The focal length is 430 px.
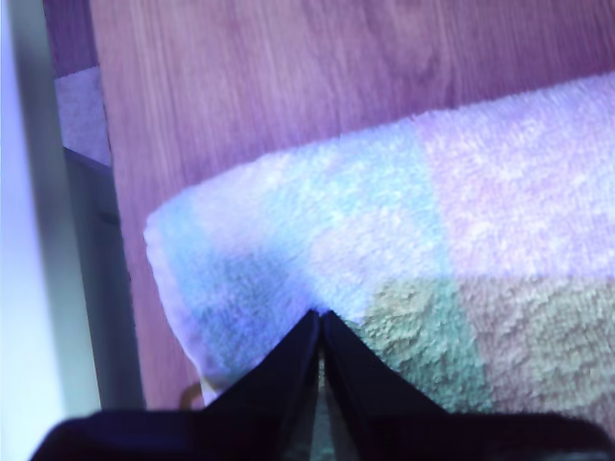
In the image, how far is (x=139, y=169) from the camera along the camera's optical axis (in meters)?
0.15

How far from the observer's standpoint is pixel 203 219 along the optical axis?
138 millimetres

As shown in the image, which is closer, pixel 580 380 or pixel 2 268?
pixel 580 380

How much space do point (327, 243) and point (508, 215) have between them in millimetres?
52

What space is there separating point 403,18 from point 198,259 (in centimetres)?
9.9

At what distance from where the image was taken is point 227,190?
0.14 m

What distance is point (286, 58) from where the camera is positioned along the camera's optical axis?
14.4 cm

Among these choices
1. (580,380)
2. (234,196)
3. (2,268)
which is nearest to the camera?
(580,380)

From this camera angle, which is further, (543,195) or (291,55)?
(291,55)

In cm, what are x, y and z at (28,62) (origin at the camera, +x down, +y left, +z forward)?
(-6.7, 11.2, 17.1)

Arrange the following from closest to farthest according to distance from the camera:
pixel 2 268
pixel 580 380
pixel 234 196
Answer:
pixel 580 380 → pixel 234 196 → pixel 2 268

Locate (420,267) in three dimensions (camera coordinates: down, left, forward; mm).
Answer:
(10, -31, 125)

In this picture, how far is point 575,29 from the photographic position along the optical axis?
127mm

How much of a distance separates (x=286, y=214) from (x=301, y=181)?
11mm

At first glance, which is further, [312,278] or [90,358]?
[90,358]

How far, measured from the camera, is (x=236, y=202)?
137mm

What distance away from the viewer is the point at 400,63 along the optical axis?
0.447ft

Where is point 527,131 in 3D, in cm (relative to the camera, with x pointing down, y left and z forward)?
(-2.9, -6.0, 12.3)

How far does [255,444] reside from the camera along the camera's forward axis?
0.05m

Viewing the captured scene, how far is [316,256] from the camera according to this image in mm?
130

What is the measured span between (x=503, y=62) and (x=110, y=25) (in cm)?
13.5

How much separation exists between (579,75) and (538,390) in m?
0.09

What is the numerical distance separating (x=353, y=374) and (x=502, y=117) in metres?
0.09
